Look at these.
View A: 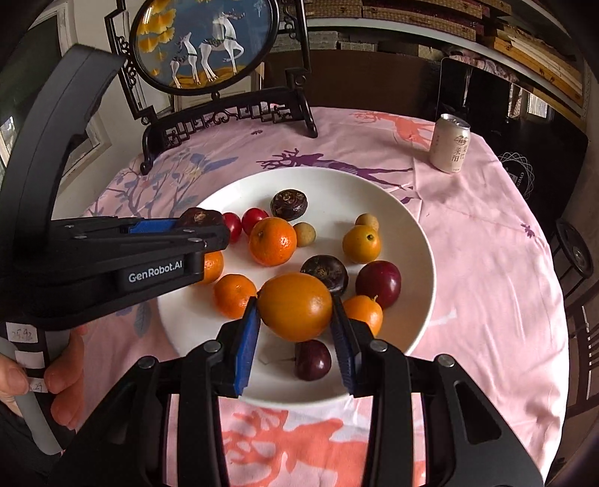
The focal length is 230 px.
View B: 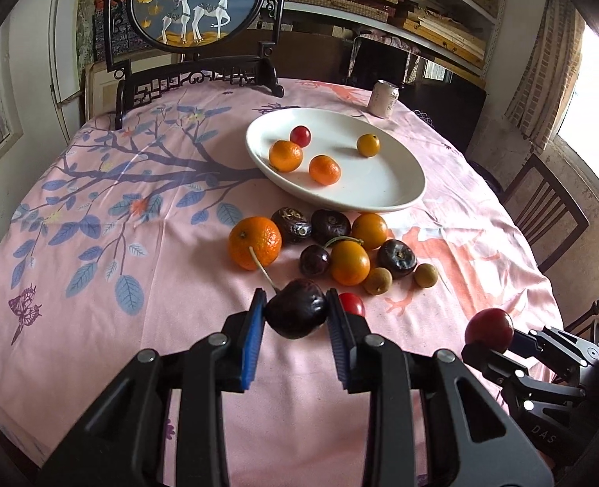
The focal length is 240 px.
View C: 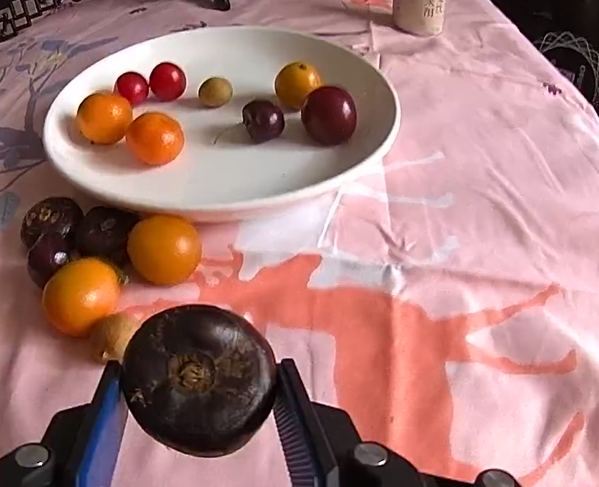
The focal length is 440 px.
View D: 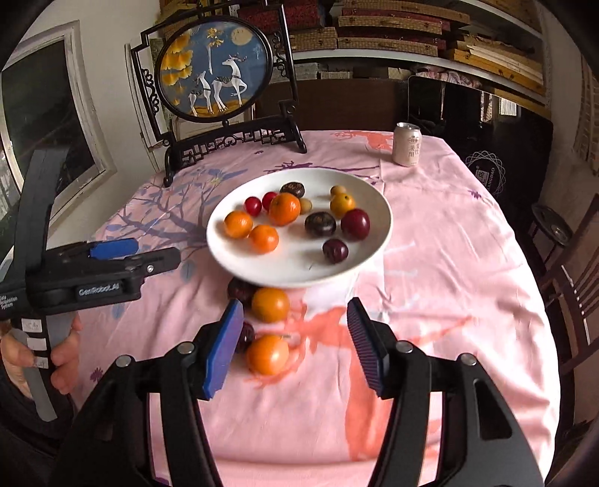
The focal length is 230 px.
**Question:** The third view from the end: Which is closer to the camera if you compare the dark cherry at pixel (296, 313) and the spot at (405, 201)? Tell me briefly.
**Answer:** That's the dark cherry at pixel (296, 313).

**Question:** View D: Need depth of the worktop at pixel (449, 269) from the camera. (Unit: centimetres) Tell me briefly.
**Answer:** 23.9 cm or so.

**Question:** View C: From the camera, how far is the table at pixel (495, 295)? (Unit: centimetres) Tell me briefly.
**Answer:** Looks like 22.6 cm.

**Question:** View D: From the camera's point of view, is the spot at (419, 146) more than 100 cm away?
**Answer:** no

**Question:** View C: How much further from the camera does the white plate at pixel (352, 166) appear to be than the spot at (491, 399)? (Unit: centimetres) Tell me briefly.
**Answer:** 6.8 cm.

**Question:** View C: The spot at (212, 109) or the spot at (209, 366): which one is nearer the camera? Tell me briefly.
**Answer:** That's the spot at (209, 366).

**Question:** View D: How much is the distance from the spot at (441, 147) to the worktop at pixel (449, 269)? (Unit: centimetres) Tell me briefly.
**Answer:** Around 46.3 cm.

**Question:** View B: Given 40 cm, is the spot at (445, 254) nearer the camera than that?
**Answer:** yes

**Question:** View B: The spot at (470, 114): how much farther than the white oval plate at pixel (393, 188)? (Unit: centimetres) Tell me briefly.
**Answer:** Just about 78.1 cm.

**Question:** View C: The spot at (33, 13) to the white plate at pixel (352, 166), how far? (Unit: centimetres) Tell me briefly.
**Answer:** They're about 54.4 cm apart.

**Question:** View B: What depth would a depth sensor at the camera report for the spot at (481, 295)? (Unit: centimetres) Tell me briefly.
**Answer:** Somewhere near 22.3 cm.

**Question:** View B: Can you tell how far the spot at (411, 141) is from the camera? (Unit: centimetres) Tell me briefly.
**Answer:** About 43.1 cm.

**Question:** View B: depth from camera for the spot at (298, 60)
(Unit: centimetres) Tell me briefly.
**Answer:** Looks like 94.0 cm.

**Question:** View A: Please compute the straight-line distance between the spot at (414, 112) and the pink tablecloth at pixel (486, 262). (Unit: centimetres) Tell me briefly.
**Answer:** Straight line: 93.1 cm.

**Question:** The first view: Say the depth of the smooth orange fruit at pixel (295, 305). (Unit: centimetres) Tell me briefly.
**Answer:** Approximately 10.5 cm.

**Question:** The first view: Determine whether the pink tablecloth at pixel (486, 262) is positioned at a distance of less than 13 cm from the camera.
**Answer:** no

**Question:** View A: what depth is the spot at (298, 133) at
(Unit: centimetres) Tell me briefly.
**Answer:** 42.4 cm from the camera.

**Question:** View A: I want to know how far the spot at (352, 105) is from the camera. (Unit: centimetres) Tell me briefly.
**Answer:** I'd say 91.4 cm.

